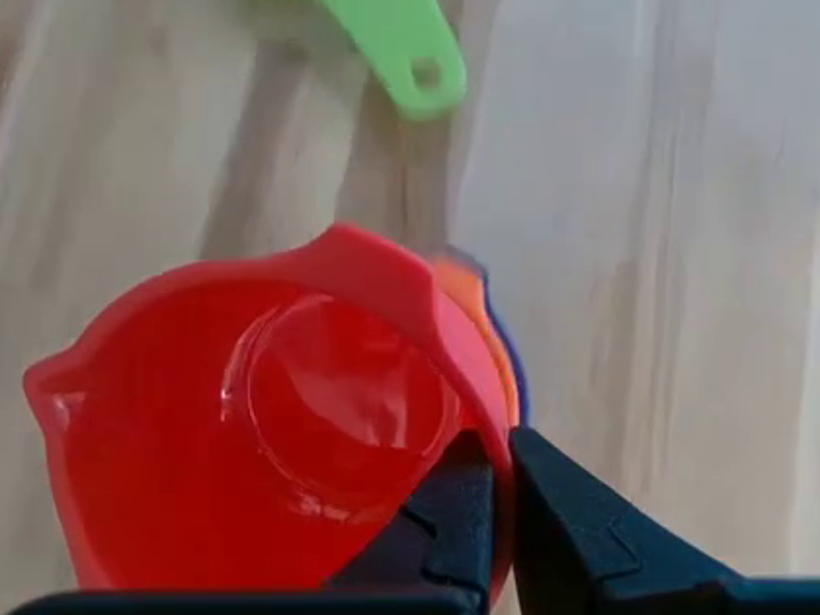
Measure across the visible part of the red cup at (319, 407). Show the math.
Actual size ≈ 7.6 cm
Endpoints: (30, 405), (506, 409)
Apparent size = √((506 − 30)² + (409 − 405)²) = 476 px
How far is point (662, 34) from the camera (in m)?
0.251
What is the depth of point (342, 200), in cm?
23.4
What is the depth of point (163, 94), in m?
0.240
